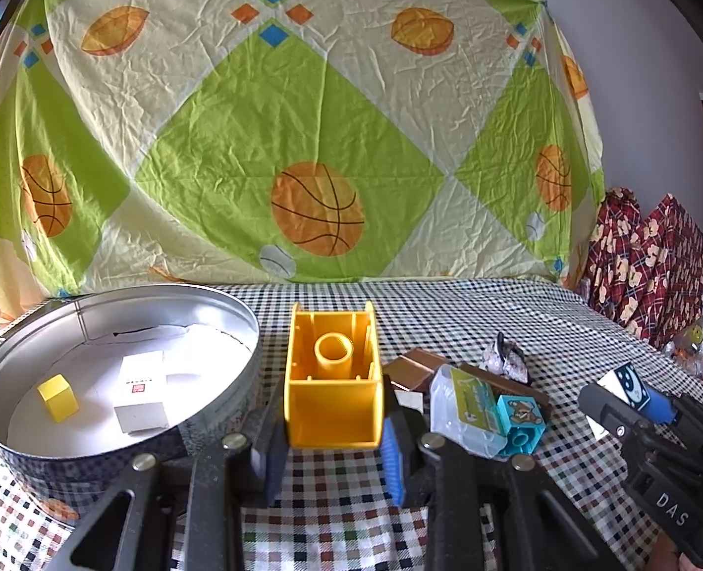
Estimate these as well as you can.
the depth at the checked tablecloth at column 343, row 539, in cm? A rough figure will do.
about 12 cm
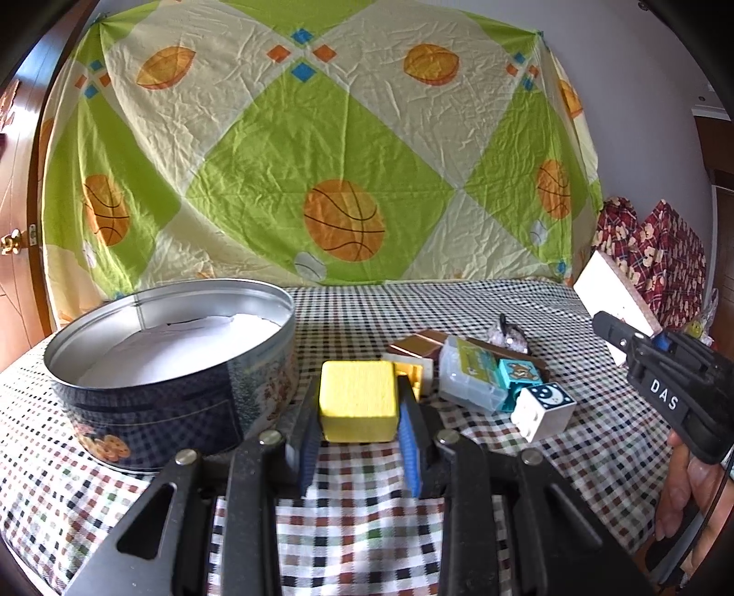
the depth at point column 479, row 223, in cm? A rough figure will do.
about 56 cm
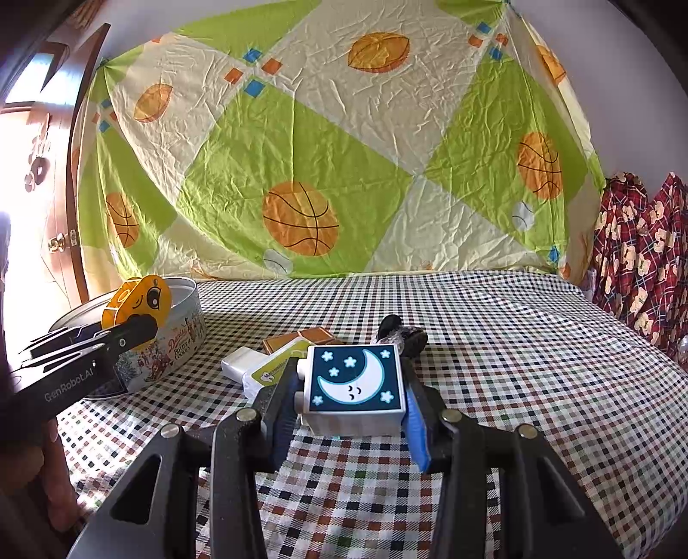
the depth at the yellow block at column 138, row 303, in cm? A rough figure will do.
about 15 cm
